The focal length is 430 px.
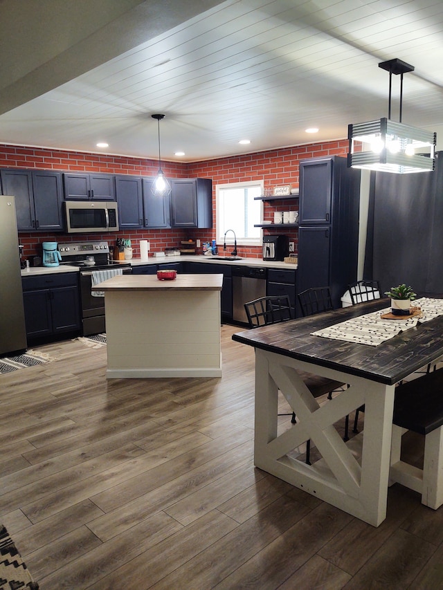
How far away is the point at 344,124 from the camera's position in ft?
14.7

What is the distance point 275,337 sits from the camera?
2.46 meters

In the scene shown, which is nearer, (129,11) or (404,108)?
(129,11)

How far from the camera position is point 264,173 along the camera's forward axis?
6156 mm

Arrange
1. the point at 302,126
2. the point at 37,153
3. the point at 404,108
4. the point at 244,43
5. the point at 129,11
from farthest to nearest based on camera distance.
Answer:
the point at 37,153, the point at 302,126, the point at 404,108, the point at 244,43, the point at 129,11

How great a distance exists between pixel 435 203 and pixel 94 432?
13.0 feet

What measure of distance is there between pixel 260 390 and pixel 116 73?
2220 mm

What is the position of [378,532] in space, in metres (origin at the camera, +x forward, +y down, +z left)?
(2.00, 1.10, -0.73)

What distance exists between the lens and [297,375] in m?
2.49

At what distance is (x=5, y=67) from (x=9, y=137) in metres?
3.03

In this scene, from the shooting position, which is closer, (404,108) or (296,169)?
(404,108)

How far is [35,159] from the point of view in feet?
18.3

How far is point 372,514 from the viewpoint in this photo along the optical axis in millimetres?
2035

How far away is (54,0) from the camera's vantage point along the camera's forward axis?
5.98 ft

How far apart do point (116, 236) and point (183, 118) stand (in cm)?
275

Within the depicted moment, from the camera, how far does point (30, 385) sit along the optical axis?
12.8ft

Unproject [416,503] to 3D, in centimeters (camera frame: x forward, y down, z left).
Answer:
(221, 107, -99)

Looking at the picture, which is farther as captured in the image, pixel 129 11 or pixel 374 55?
pixel 374 55

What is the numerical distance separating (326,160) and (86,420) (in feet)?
11.7

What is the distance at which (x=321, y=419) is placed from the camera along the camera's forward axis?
221 cm

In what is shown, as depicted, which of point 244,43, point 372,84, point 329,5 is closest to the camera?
point 329,5

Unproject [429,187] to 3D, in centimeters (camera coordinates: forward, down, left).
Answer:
(454, -113, -218)

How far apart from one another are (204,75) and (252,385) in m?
2.49
